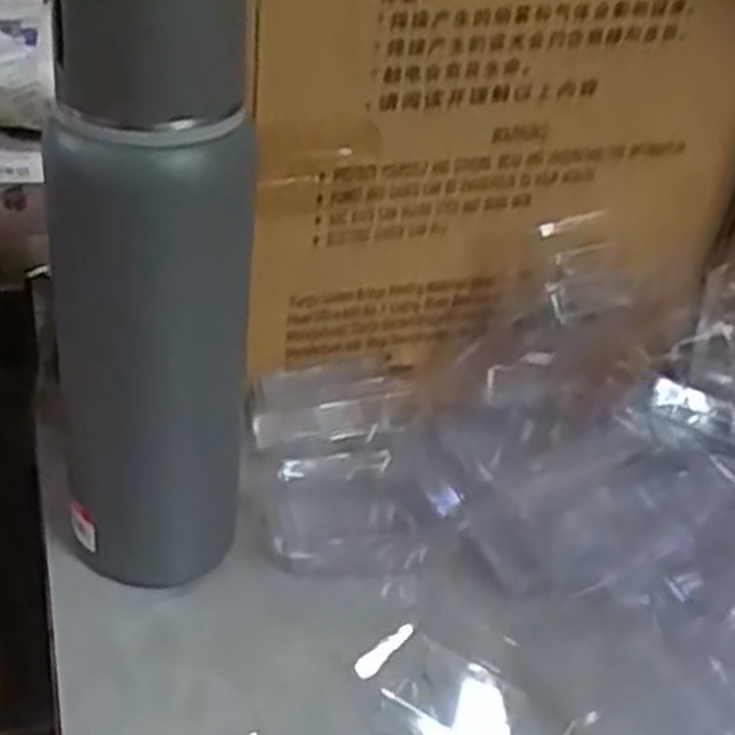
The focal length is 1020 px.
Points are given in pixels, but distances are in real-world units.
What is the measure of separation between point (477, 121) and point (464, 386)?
13.5cm

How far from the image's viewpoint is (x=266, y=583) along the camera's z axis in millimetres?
494

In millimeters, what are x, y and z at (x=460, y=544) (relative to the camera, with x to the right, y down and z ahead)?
(45, 90, 512)

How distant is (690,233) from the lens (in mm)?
614

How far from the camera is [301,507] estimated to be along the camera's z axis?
54.5 cm

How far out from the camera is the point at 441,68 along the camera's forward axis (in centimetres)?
51.5

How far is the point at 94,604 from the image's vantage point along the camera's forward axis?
1.530 feet

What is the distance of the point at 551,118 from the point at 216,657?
0.315 m

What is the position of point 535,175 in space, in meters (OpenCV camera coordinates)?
(0.083, -0.095, 0.565)

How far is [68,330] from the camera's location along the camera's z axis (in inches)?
19.06

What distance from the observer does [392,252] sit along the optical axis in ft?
1.832

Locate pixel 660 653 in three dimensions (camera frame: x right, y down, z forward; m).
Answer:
(0.127, 0.126, 0.454)

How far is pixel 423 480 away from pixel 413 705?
0.515 feet

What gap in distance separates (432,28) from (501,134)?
0.230 ft

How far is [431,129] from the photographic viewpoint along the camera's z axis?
52.9 centimetres

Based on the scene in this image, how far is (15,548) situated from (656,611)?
17.40 inches

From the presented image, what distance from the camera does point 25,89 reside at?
0.508m
